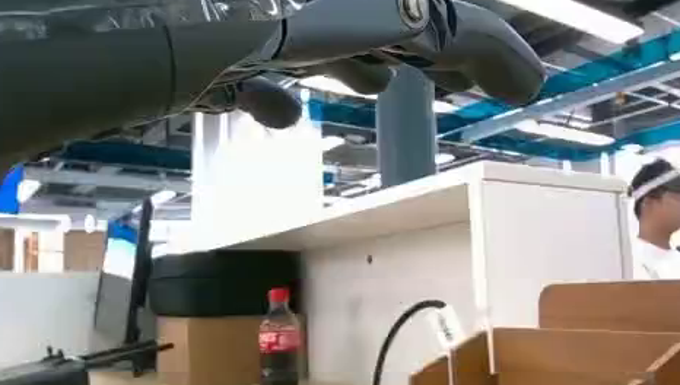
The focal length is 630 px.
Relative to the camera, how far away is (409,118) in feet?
2.359

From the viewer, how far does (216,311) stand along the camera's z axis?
1024 mm

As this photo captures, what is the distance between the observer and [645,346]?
8.29 inches

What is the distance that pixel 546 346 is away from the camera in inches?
9.80

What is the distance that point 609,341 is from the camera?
0.732 ft

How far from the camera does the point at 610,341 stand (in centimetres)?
22.2

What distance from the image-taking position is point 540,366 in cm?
25.0
